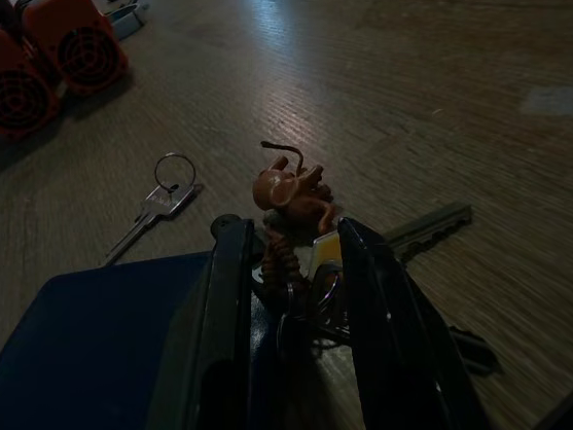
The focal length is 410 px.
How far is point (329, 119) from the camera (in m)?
0.207
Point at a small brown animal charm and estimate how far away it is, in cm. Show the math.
Pixel: (298, 195)
Edge pixels: (255, 180), (332, 195)
Apparent size = √((332 − 255)² + (195 − 180)²) = 78 px
Real size ≈ 3.1 cm
Distance = focal length × real size / apparent size = 410 × 3.1 / 78 = 16.3 cm
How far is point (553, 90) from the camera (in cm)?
16.1
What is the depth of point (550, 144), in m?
0.141
